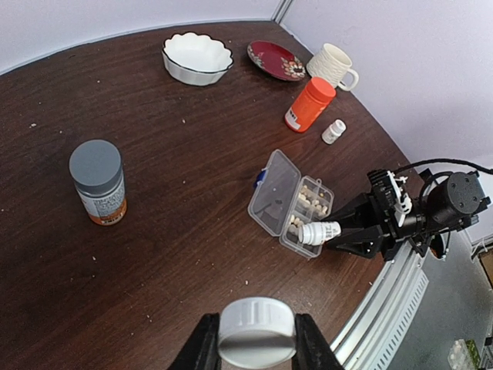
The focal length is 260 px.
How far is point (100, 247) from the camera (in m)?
0.272
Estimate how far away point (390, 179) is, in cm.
26.9
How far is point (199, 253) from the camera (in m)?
0.319
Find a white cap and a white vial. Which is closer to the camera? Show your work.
White cap: pixel (257, 329), depth ≈ 7.3 cm
White vial: pixel (336, 129), depth ≈ 48.7 cm
Comparison: 7.3 < 48.7
Closer to the camera: white cap
